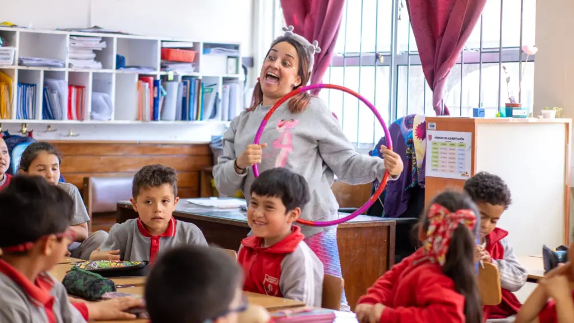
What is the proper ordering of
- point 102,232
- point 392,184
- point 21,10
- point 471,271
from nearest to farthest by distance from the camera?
point 471,271
point 102,232
point 392,184
point 21,10

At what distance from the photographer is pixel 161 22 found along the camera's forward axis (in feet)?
21.5

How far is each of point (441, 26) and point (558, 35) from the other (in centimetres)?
86

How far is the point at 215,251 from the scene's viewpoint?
4.03 feet

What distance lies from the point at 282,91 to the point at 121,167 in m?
3.74

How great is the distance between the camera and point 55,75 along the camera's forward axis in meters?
5.96

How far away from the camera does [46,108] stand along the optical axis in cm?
586

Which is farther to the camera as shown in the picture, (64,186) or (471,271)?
(64,186)

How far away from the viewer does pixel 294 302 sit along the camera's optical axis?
6.89 feet

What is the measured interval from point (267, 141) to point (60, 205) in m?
1.25

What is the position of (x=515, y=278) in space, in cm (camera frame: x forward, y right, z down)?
(265, 82, 42)

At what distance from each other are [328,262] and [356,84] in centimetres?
357

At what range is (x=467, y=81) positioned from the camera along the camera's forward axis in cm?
520

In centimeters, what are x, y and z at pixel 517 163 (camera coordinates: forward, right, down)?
(397, 124, 1)

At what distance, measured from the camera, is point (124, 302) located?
6.45 feet

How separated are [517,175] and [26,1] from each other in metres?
4.11

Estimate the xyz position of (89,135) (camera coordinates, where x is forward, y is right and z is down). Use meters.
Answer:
(6.32, -1.69, -0.22)

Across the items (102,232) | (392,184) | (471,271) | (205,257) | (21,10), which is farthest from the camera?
(21,10)

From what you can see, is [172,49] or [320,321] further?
[172,49]

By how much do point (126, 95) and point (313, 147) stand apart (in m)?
3.72

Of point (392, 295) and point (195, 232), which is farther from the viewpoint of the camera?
point (195, 232)

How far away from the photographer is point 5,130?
5859 mm

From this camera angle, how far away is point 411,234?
2.10m
